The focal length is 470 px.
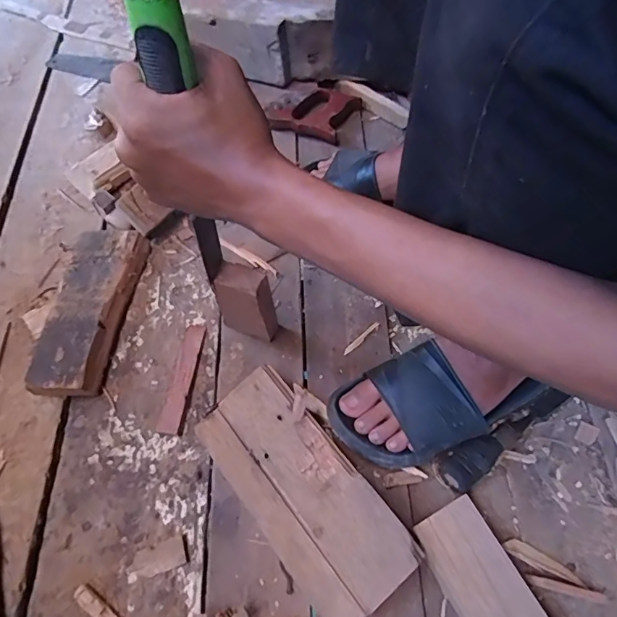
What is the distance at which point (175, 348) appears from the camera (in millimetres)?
589

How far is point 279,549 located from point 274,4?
75.3cm

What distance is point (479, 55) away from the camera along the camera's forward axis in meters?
0.165

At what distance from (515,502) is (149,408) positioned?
0.418 m

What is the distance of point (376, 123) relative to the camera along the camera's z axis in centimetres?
75.3

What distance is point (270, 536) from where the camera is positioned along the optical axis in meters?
0.442

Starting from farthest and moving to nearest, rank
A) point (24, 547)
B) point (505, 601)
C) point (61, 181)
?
point (61, 181)
point (24, 547)
point (505, 601)

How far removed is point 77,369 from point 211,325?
0.520 feet

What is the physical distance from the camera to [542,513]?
0.481 metres

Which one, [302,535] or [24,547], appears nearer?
[302,535]

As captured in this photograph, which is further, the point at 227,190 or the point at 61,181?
the point at 61,181

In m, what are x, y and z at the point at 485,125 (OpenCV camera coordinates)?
(0.072, -0.075, 0.188)

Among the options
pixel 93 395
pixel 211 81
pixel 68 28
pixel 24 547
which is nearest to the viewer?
pixel 211 81

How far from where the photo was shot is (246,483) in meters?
0.472

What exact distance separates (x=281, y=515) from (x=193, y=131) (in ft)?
1.148

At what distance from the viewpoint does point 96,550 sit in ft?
1.606

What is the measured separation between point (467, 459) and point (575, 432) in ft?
0.472

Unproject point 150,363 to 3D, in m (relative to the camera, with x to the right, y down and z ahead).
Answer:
(-0.194, 0.068, 0.582)

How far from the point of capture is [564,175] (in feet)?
0.620

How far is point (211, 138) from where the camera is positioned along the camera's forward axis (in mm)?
294

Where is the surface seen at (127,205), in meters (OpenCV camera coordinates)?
(-0.241, -0.138, 0.630)

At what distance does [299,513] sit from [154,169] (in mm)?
327

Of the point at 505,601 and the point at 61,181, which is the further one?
the point at 61,181
